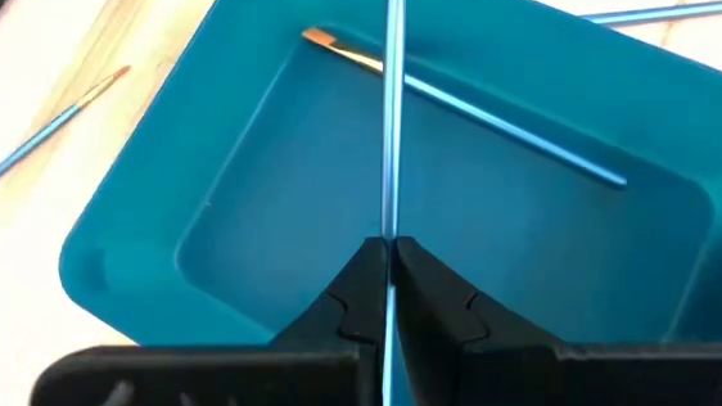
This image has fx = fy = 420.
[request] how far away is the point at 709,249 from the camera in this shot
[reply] The camera is separated from the point at 709,249 by 7.8 inches.
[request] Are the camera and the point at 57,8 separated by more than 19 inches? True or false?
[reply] False.
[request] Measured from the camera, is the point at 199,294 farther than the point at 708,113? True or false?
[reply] True.
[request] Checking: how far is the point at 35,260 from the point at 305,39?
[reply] Measured in 3D, the distance from the point at 35,260 to the point at 305,39 is 7.8 inches.
